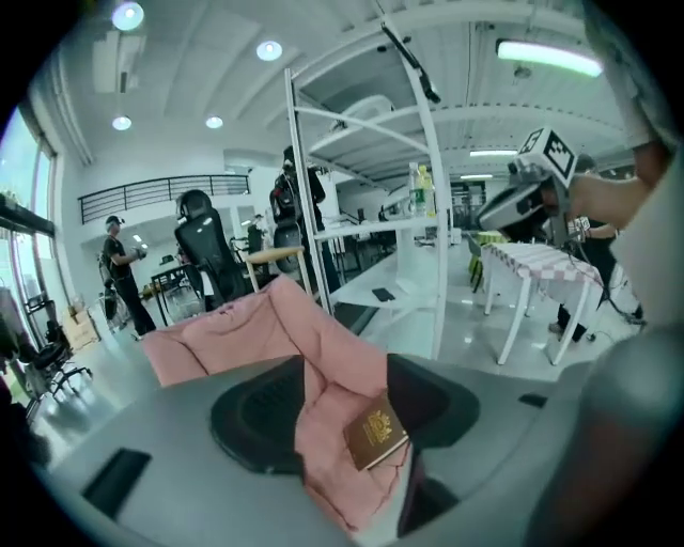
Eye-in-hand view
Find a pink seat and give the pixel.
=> (215, 337)
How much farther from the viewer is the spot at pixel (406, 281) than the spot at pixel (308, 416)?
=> It's 437 mm farther away.
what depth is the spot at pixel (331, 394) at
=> The depth is 566 mm.
